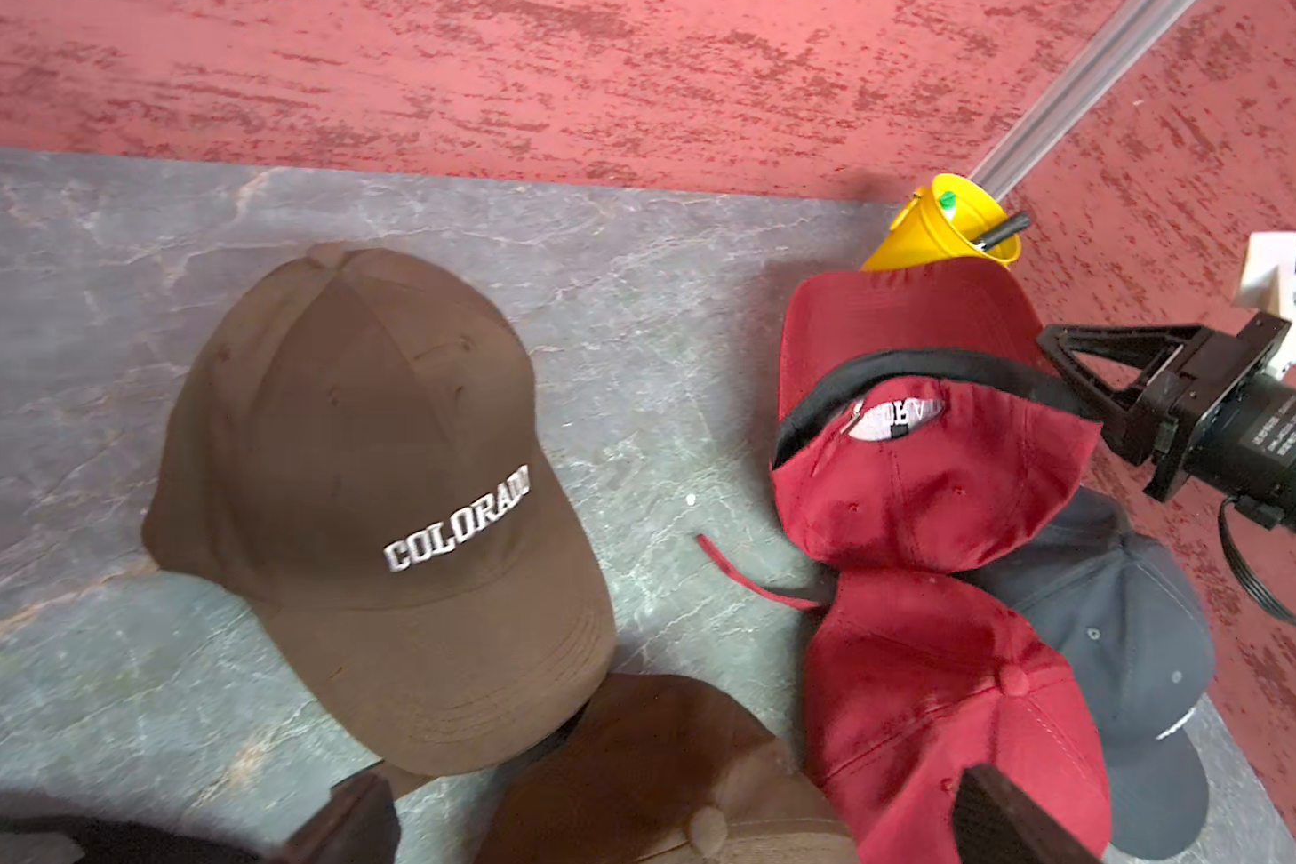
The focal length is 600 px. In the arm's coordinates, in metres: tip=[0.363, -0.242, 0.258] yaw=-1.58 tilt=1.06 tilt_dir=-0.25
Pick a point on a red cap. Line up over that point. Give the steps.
Red cap: at (945, 495)
Spot straight below the gripper: (475, 832)
Error right in the picture ≈ 0.282 m
Error up in the picture ≈ 0.194 m
Picture right, in the arm's axes = (cos(yaw), sin(yaw)) = (cos(-1.58), sin(-1.58)) = (-0.009, -1.000)
Picture up, in the arm's axes = (-sin(yaw), cos(yaw)) = (1.000, -0.009)
Move = error right × picture right + error up × picture up = 0.282 × (-0.009, -1.000) + 0.194 × (1.000, -0.009) = (0.191, -0.284) m
Goal = tip + move = (0.363, -0.242) + (0.191, -0.284) = (0.554, -0.526) m
Distance to move = √(0.191² + (-0.284)²) = 0.342 m
Lined up before the move (within 0.02 m)? 0.342 ≥ 0.02, so no
